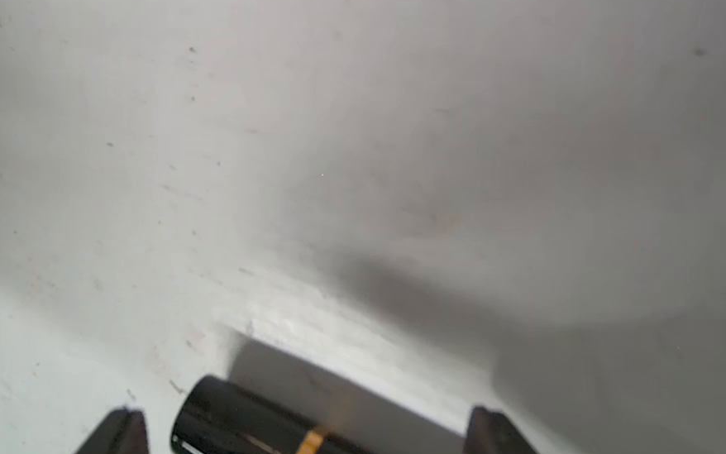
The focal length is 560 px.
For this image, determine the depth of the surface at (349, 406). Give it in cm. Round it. Approximately 13 centimeters.
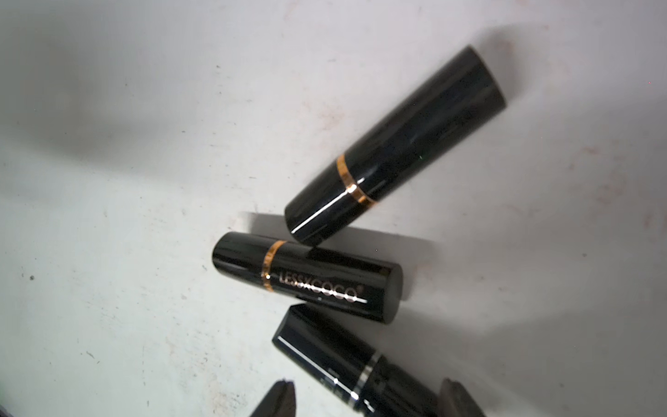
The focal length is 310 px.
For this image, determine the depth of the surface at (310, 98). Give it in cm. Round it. Approximately 12 centimeters.
